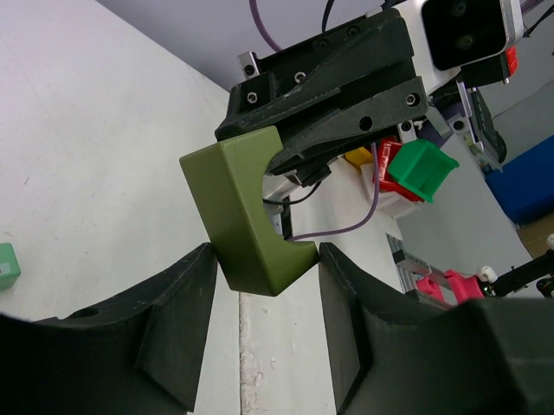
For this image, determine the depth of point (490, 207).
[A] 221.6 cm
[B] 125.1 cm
A

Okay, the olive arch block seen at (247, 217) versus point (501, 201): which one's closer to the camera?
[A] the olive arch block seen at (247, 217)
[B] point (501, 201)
A

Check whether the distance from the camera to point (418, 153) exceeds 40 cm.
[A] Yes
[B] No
A

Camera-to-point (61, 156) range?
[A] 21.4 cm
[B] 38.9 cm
B

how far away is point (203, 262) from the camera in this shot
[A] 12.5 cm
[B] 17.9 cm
A

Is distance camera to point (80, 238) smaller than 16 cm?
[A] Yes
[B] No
B

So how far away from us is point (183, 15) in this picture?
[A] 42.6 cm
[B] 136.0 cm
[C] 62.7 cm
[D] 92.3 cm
C

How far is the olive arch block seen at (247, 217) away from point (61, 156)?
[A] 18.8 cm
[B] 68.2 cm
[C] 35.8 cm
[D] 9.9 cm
C

